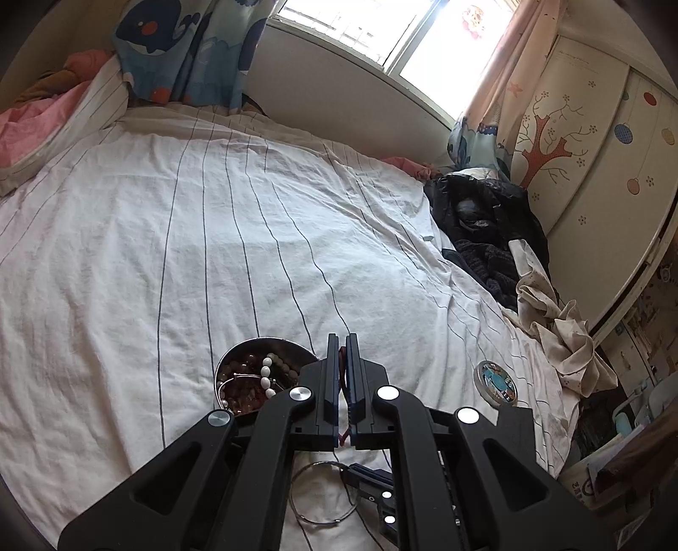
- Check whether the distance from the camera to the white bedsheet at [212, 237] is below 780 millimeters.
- yes
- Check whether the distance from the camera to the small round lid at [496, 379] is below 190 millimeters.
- no
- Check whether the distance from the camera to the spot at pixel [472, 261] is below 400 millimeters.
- no
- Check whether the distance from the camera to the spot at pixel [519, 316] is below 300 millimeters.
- no
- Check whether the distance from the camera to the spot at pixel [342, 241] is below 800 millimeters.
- yes
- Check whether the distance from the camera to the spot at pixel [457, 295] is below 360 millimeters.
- no
